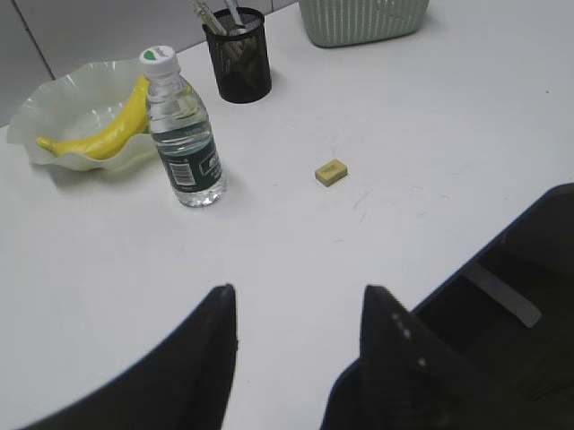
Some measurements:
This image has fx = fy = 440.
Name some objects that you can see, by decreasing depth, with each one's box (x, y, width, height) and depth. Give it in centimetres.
- gray plastic basket: [299, 0, 131, 47]; 66.7 cm
- white bowl: [7, 59, 148, 112]; 61.6 cm
- black mesh pen holder: [203, 7, 69, 96]; 58.5 cm
- yellow banana: [37, 75, 112, 84]; 54.6 cm
- small yellow block: [315, 159, 33, 28]; 49.3 cm
- clear water bottle: [140, 46, 85, 161]; 41.4 cm

